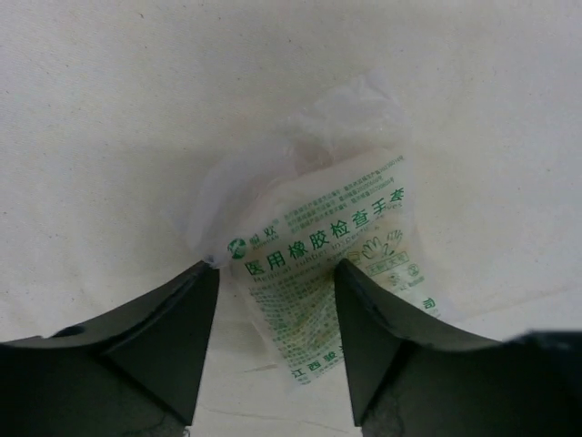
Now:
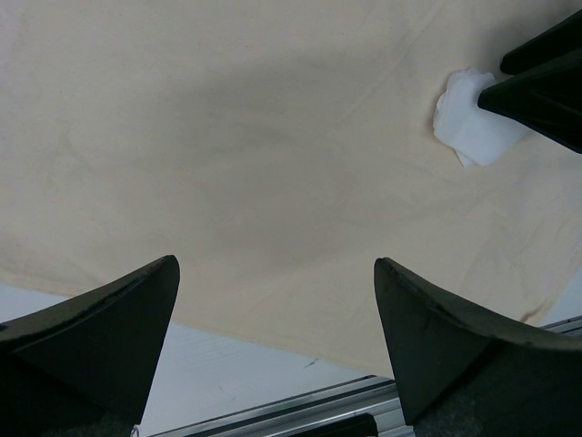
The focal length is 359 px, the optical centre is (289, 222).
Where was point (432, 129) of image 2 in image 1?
out of view
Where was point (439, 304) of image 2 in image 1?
on the gripper
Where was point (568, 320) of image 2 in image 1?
out of view
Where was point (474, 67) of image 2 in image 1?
out of view
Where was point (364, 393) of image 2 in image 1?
out of view
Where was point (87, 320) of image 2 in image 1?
on the gripper
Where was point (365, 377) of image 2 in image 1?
out of view
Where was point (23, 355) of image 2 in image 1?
on the gripper
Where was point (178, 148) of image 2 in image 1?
out of view
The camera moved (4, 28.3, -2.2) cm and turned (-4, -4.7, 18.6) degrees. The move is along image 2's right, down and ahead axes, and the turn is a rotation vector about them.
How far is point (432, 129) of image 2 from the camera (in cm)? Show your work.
In image 1: out of view, so can't triangulate
Depth by eye ≈ 28.6 cm
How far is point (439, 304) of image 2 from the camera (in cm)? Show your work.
In image 1: it moves with the camera, so can't triangulate
Depth by eye ≈ 9.2 cm
